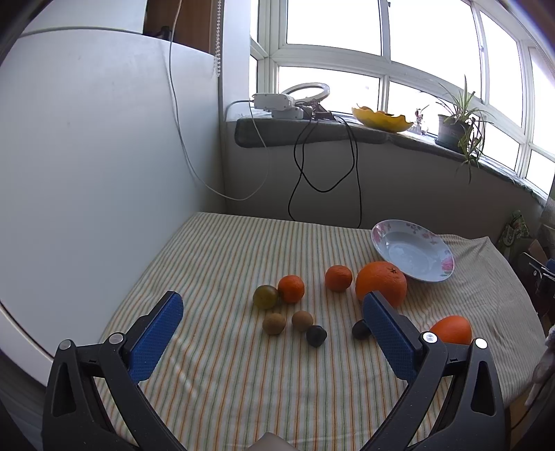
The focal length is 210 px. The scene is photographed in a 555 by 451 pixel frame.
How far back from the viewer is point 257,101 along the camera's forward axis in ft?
1.81

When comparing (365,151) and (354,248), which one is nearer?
(354,248)

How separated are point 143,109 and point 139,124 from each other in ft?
0.09

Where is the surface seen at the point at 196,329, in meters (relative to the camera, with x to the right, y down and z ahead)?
(-0.095, 0.122, 0.233)

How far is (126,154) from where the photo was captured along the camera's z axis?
0.24 m

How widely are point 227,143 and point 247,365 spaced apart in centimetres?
55.2

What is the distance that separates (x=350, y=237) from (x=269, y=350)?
27.4 cm

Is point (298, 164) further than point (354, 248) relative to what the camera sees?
Yes

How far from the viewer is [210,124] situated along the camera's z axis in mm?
489

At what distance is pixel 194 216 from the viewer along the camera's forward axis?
1.503ft

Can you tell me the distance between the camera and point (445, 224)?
1.918ft

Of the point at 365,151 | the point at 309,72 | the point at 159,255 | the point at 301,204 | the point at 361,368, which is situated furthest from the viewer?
the point at 309,72

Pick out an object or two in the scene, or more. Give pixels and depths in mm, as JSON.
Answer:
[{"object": "greenish round fruit", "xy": [265, 297], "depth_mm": 263}]

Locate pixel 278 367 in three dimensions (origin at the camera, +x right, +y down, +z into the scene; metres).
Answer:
(0.005, 0.148, 0.197)

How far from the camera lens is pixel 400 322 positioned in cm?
7.2

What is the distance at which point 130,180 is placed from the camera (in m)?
0.26

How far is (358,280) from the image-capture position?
0.26 m

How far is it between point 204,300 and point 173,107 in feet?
1.14
